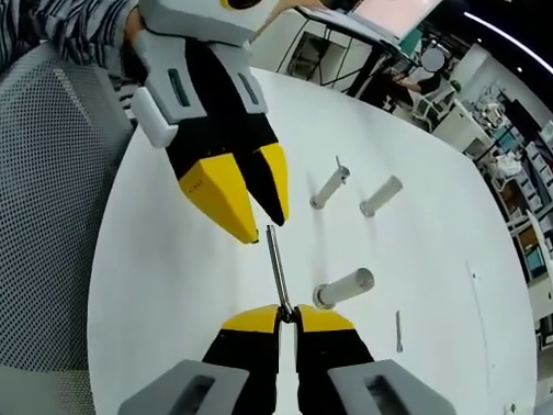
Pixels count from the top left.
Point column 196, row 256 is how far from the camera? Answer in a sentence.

Its depth is about 19.5 cm.

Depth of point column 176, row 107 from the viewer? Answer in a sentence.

I'd estimate 9.3 cm.

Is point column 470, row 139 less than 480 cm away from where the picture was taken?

yep

